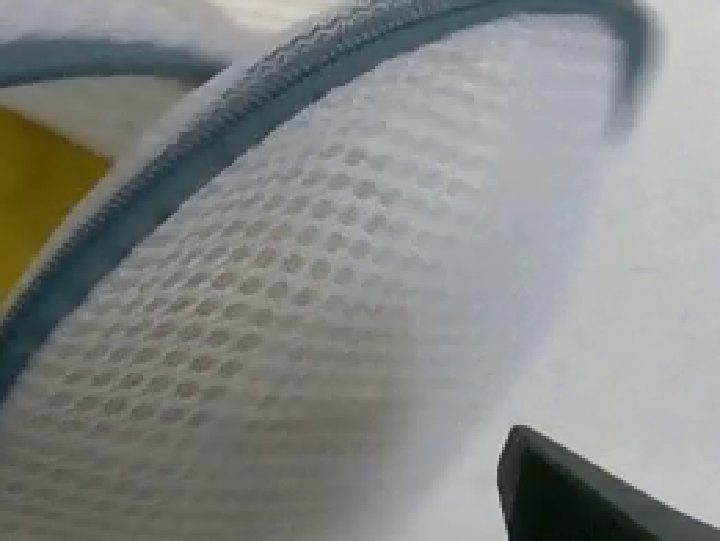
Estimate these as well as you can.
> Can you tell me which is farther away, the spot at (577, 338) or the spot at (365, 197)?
the spot at (577, 338)
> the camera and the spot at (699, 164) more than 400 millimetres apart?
no
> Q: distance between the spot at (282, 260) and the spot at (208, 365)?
15 millimetres
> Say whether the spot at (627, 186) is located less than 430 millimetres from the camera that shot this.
yes
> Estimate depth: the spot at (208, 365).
128 millimetres
